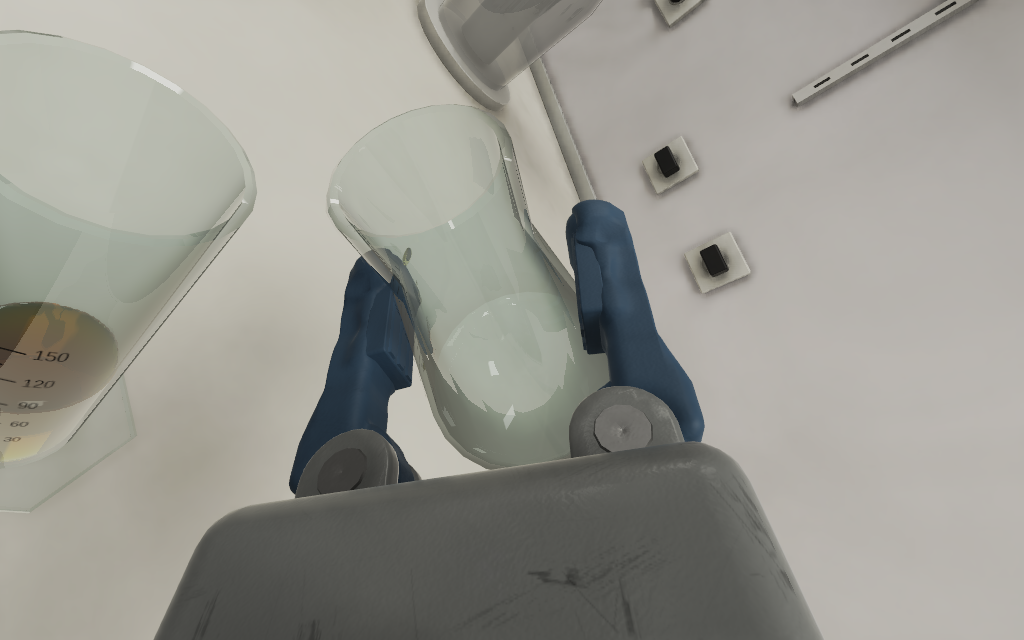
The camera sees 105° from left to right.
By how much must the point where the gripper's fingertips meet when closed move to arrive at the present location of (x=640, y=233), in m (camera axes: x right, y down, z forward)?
(0.268, -0.157, 0.685)

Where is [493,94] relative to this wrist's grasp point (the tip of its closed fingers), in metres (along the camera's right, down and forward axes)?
(-0.024, -0.358, 0.542)

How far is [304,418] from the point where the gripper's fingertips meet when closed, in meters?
0.182

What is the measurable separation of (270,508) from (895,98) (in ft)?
2.909

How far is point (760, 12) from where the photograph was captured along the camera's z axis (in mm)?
717

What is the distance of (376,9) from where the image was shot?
0.508 m

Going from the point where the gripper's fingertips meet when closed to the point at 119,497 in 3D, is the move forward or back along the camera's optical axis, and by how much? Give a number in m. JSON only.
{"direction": "forward", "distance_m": 0.045}

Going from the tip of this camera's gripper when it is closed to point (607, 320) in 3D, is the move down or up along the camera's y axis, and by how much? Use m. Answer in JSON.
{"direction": "down", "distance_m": 0.019}

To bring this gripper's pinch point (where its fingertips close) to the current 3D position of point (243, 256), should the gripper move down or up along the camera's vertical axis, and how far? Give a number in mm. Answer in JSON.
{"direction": "up", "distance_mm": 21}

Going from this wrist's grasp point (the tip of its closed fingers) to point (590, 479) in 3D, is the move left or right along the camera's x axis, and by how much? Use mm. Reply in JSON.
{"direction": "right", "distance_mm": 16}

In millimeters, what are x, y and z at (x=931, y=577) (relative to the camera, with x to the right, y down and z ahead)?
(551, 338, 521)

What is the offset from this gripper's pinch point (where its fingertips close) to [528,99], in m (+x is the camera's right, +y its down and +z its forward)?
(0.044, -0.477, 0.770)

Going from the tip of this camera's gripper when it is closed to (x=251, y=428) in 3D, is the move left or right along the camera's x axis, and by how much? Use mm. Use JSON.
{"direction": "left", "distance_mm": 133}

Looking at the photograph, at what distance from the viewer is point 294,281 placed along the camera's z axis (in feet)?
0.877

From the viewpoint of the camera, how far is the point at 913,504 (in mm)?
538

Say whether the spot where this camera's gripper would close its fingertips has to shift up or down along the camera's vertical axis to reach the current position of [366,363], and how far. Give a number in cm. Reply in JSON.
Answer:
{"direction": "down", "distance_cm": 2.9}

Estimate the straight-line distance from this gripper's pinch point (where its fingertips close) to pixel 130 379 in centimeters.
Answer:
18.6

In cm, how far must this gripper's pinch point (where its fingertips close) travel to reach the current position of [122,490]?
18.7

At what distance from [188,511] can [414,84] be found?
508mm

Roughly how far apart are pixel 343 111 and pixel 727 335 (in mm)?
662
